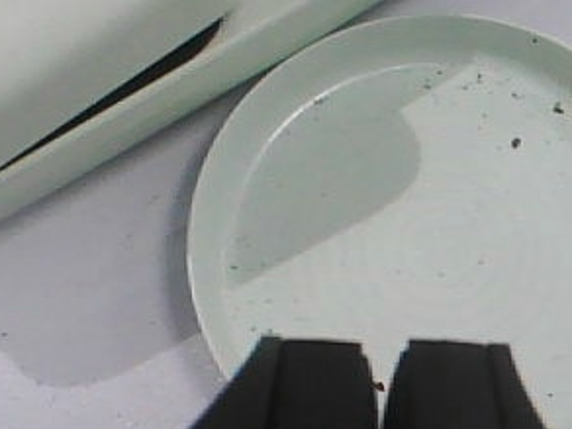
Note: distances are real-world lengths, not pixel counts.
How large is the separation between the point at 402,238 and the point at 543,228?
0.05 meters

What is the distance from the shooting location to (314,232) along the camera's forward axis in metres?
0.36

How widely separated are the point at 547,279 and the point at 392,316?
59 mm

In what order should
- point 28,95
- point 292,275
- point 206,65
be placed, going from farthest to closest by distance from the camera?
point 292,275
point 206,65
point 28,95

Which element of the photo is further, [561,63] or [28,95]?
[561,63]

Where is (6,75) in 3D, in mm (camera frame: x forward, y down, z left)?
(291, -41, 81)

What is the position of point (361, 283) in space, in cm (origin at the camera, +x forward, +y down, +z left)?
(35.4, 2.5, -2.8)

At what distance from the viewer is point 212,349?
0.33 metres

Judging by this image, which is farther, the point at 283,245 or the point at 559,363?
the point at 283,245

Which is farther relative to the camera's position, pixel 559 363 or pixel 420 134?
pixel 420 134

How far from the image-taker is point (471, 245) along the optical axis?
35.6 cm

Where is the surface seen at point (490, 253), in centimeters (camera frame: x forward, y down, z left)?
(35.5, 1.5, -7.7)

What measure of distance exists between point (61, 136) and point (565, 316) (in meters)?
0.19

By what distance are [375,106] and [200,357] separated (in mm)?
118

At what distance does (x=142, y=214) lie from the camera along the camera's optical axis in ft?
1.24

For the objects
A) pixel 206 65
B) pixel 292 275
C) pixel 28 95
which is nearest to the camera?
pixel 28 95

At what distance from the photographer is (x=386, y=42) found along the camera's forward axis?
0.38 metres

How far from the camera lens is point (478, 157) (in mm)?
369

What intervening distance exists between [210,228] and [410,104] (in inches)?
3.68

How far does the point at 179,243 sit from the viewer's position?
372 millimetres

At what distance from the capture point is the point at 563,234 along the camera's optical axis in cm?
35.4

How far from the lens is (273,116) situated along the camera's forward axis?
37.4 cm

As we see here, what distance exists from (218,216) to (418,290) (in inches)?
3.12
